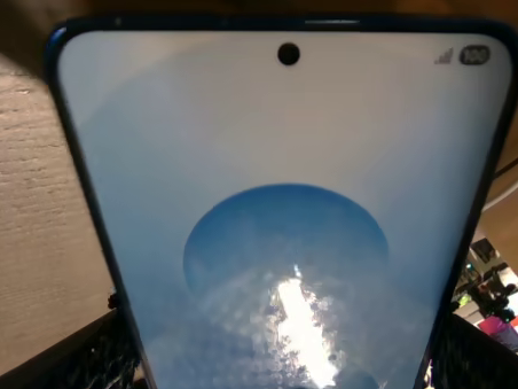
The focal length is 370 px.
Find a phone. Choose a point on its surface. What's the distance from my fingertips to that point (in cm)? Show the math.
Where the fingertips would meet: pixel (285, 331), depth ≈ 9.5 cm
Phone: pixel (284, 140), depth ≈ 6.5 cm
Forward = object depth − fingertip depth = 6.5 − 9.5 = -3.0 cm
Right of the fingertips ≈ 0.0 cm
Down from the fingertips ≈ -4.4 cm
Distance = √(forward² + right² + down²) = √((-3.0)² + 0.0² + (-4.4)²) = 5.3 cm
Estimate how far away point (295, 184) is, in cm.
7.0
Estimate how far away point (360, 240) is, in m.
0.08
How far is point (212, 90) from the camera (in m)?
0.06
